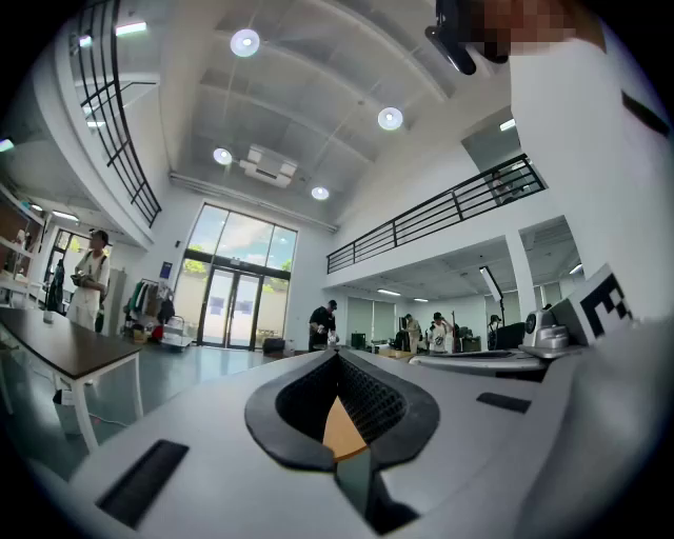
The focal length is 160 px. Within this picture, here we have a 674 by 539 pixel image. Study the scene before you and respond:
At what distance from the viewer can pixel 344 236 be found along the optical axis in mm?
5219

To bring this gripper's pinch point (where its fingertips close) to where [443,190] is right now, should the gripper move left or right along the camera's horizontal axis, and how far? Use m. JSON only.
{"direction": "right", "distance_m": 2.115}

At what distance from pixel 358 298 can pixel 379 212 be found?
3.477 m

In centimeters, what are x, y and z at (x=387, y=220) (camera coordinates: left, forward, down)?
(-128.8, 372.6, -128.3)

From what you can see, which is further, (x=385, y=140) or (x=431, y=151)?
(x=385, y=140)

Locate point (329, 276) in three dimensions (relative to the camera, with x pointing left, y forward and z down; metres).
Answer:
(0.196, 5.233, 0.138)

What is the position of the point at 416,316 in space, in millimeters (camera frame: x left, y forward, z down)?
(-3776, 6757, 2052)

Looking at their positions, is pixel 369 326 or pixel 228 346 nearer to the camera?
pixel 228 346

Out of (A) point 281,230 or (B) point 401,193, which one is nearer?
(B) point 401,193

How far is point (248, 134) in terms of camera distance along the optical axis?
3.166 metres

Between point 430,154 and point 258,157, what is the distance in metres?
4.166

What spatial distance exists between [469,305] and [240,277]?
826.9 cm

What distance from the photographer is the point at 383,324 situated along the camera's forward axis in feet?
21.721

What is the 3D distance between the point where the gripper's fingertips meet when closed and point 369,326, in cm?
658.7

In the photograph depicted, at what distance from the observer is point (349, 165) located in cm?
435.4

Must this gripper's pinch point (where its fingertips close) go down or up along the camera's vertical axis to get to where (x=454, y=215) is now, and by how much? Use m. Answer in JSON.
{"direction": "up", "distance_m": 1.064}

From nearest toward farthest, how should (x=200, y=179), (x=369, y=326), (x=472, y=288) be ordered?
(x=200, y=179)
(x=472, y=288)
(x=369, y=326)

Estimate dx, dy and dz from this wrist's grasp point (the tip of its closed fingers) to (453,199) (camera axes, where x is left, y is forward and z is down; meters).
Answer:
(-2.113, 2.206, -1.361)

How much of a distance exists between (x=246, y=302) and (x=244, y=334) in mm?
921

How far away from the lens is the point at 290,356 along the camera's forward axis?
4140mm

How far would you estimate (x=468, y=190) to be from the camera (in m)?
2.142

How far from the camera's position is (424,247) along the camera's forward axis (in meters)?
2.633

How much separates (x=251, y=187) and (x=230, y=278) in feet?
9.660

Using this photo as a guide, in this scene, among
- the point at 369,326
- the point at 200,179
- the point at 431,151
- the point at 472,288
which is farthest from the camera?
the point at 369,326

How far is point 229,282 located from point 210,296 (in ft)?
2.175

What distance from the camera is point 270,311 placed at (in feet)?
15.031

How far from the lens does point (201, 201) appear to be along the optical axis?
3769mm
